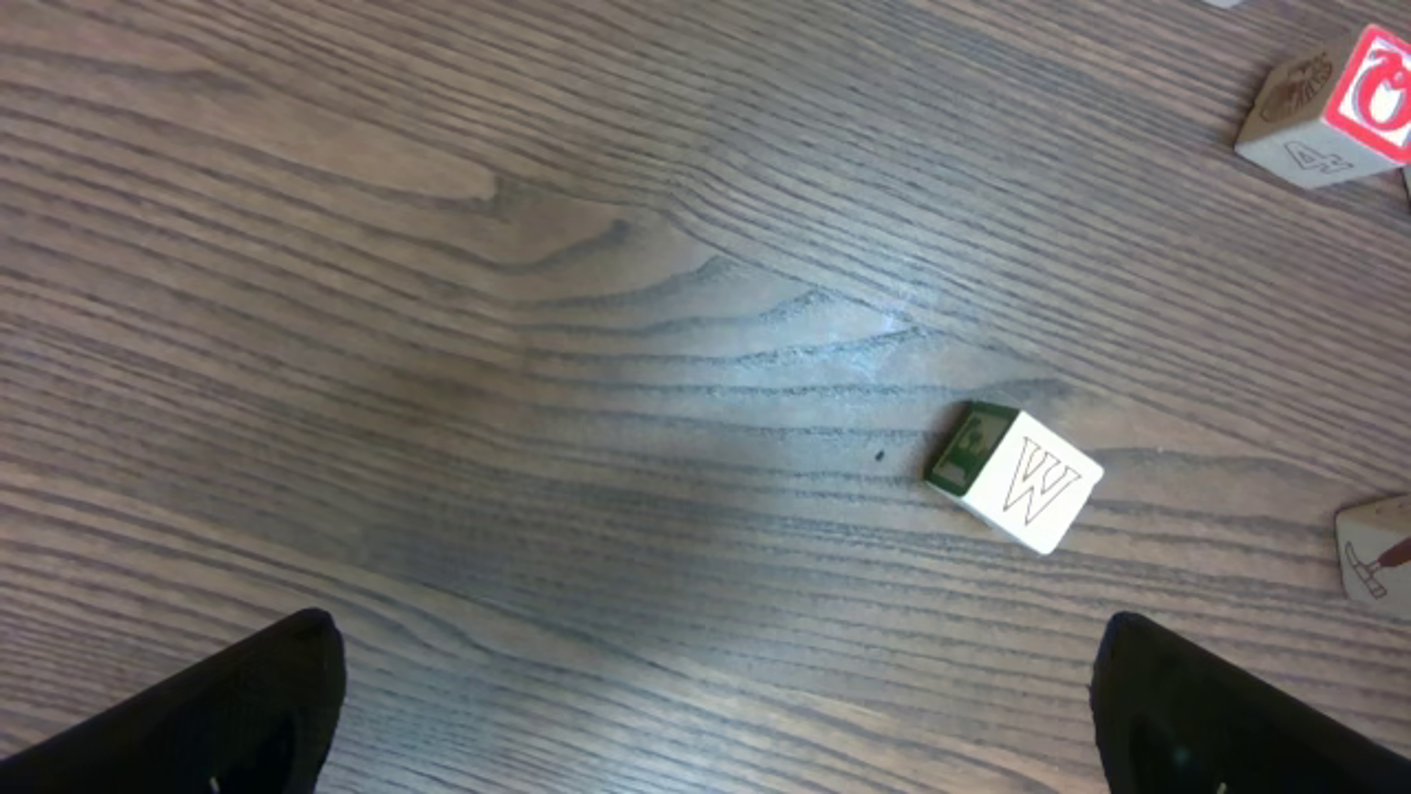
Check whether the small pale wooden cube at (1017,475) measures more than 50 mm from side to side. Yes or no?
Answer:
no
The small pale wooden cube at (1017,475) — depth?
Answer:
0.195 m
